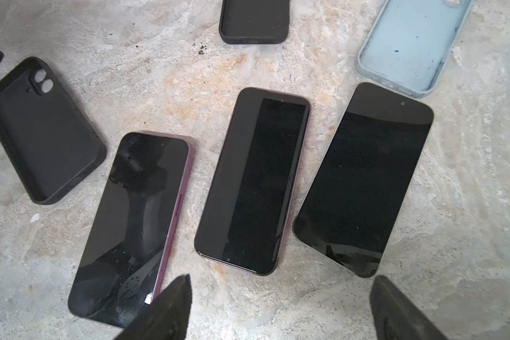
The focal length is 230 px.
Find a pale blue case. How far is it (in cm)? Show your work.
Pixel: (404, 50)
Edge pixels: (383, 6), (455, 38)
Size in the image = √((455 - 383)² + (38 - 6)²) = 79 px
Actual size ≈ 7.5 cm
Distance from the camera = focal length · actual size / size in the image = 230 · 7.5 / 79 = 21.8 cm
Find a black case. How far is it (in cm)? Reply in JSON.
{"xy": [51, 143], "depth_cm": 23.5}
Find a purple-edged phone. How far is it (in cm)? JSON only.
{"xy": [116, 285], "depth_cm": 18.9}
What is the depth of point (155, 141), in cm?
21.7
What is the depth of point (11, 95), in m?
0.256
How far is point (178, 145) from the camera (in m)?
0.214
